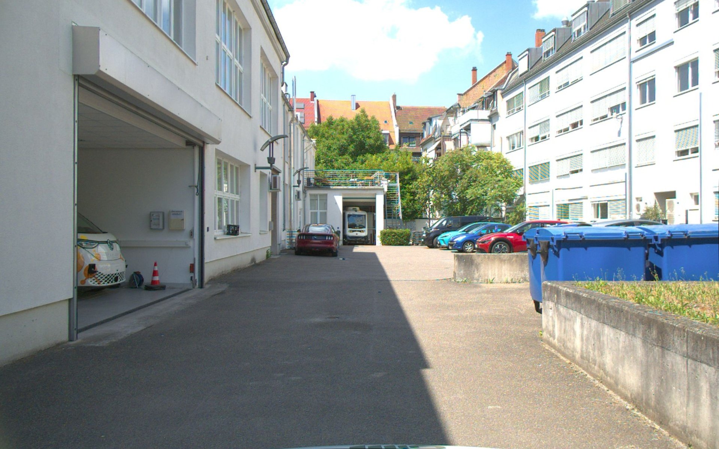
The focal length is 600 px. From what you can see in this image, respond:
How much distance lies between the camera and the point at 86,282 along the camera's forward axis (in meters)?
11.3

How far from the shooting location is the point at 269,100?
26.0 metres

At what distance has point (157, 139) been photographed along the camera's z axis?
1234 centimetres

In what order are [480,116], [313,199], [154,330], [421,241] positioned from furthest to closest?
[480,116] > [313,199] > [421,241] > [154,330]

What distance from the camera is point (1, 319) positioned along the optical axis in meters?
6.10

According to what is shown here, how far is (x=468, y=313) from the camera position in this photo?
31.9 ft

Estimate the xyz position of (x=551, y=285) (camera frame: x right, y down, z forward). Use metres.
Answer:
(2.17, 0.72, 7.04)

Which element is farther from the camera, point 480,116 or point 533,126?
point 480,116

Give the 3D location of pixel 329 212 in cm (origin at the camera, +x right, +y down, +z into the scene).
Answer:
(-255, -59, 4332)

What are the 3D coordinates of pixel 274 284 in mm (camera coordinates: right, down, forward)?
(-2103, 1413, 13990)

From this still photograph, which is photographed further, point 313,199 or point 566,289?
point 313,199

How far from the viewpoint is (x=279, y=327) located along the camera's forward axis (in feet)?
28.9

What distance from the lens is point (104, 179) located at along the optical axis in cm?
1373

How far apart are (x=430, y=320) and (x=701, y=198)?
79.4 ft

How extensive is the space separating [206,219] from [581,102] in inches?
1273

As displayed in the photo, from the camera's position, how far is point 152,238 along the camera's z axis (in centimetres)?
1378

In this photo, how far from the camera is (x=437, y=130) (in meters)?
70.1

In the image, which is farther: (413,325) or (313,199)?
(313,199)

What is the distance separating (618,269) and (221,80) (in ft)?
40.4

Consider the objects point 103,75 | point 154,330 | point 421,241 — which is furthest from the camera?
point 421,241

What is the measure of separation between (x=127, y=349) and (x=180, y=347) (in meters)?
0.60

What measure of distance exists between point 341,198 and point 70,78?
3604cm

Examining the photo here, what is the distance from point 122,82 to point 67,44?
1.11 m
